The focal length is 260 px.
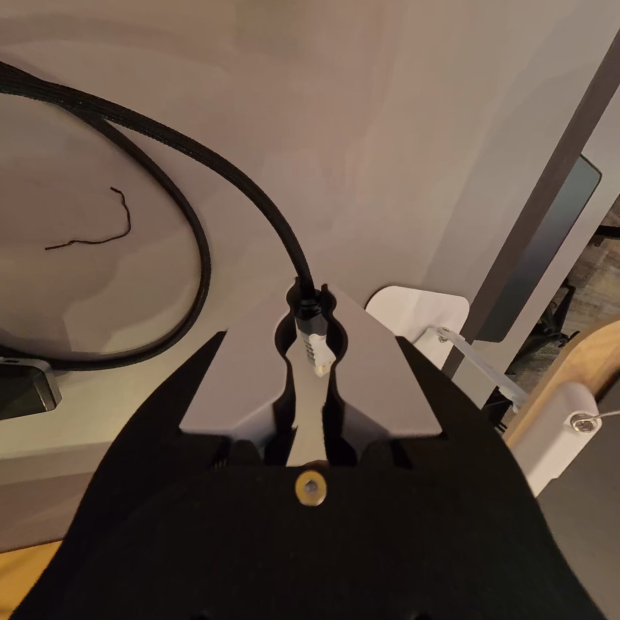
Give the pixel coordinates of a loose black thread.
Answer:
[101,242]

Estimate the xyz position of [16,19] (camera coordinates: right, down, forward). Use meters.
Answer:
(-0.146, -0.145, 0.130)

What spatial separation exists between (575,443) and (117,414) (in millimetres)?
338

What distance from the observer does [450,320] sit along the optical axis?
1.133 feet

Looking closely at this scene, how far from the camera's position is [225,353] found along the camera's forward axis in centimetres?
8.6

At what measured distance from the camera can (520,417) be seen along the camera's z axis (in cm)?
18.2

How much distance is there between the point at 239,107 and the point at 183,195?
0.231ft

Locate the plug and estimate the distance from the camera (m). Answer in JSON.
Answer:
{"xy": [315, 338], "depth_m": 0.146}

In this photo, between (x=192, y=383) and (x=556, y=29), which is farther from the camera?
(x=556, y=29)

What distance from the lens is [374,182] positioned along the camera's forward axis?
0.765 ft

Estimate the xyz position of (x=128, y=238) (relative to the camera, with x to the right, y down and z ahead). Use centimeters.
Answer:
(-12.9, -5.0, 18.4)

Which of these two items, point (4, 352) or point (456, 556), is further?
point (4, 352)

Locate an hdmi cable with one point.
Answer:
[208, 161]

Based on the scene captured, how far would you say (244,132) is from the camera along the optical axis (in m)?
0.183

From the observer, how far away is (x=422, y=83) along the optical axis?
0.213m

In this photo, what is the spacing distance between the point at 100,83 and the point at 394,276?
268 mm

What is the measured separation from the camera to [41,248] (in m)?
0.169

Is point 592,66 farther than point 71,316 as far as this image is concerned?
Yes

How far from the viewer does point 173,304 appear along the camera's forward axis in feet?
0.700

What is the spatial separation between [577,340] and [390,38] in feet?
0.803
